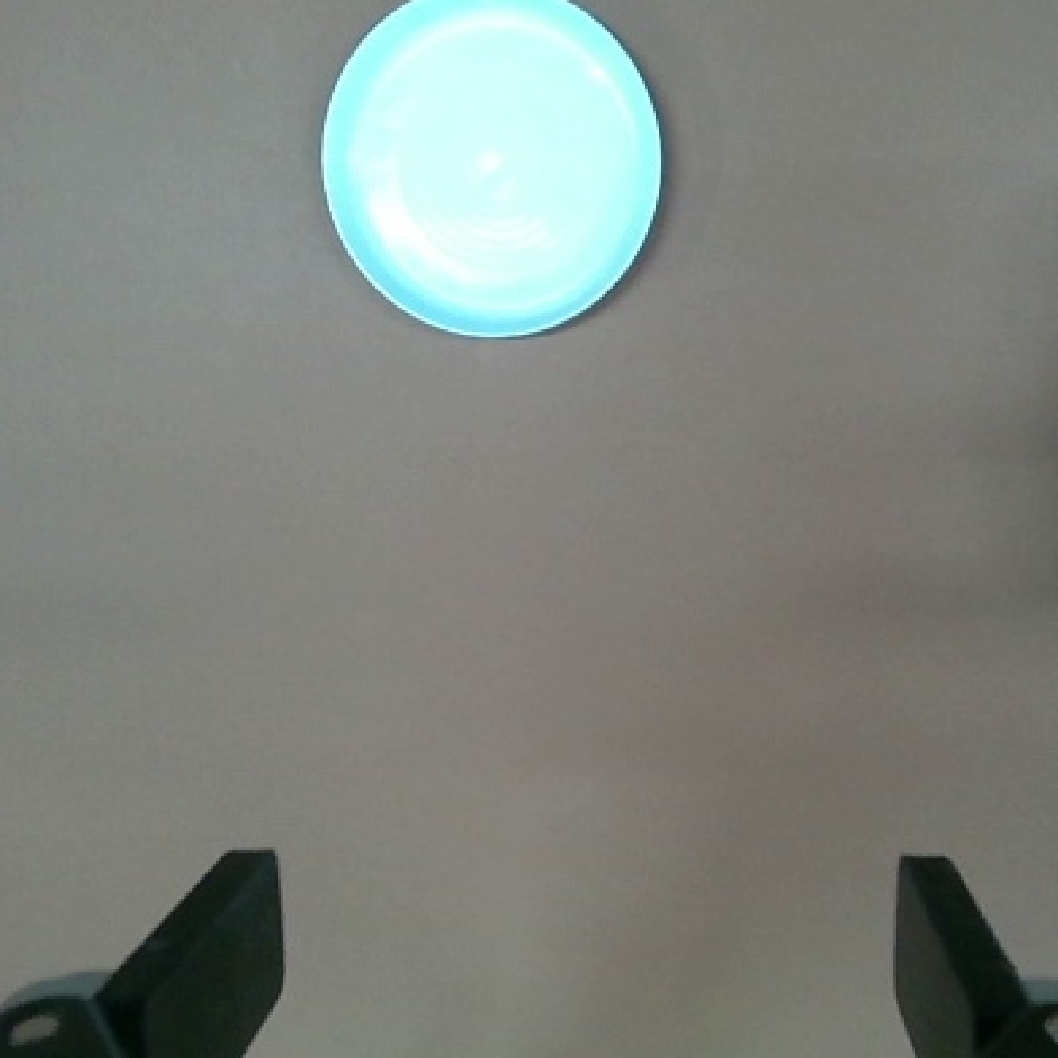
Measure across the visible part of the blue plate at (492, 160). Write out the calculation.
True size ≈ 18.6 cm
Edge pixels: (322, 160), (662, 160)
Size in the image = 662 - 322 = 340 px
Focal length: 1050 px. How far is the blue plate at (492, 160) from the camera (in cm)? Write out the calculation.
Depth = focal length × true size / size in the image = 1050 × 18.6 / 340 = 57.4 cm
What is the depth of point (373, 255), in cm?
58.2
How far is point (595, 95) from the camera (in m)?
0.567
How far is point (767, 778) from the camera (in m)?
0.646
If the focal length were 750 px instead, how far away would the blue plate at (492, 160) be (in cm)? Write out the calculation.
Depth = focal length × true size / size in the image = 750 × 18.6 / 340 = 41.0 cm
